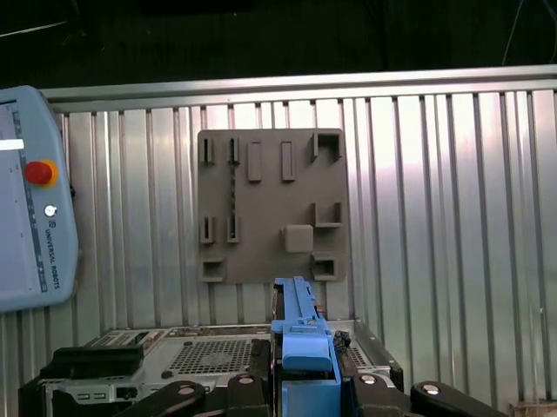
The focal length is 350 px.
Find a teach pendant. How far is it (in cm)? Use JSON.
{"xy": [26, 200], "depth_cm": 45.3}
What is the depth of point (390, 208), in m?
0.49
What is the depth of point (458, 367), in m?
0.49
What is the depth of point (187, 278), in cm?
48.8
